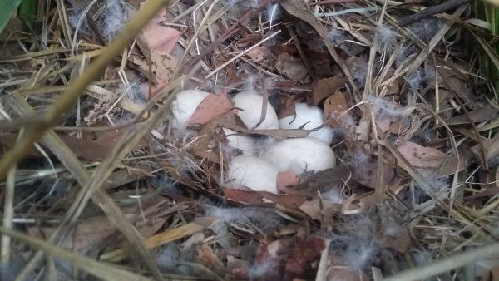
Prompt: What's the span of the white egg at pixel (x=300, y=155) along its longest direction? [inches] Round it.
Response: 2 inches

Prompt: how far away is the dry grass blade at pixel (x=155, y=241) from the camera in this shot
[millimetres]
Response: 596 millimetres

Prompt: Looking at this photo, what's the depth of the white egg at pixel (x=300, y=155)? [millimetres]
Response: 692 millimetres

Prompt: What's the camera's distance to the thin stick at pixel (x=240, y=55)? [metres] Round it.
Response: 0.77 metres

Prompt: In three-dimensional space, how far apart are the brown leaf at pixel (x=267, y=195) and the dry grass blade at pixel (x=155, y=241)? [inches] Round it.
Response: 4 inches

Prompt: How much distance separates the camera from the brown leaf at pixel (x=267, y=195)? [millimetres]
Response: 653 millimetres

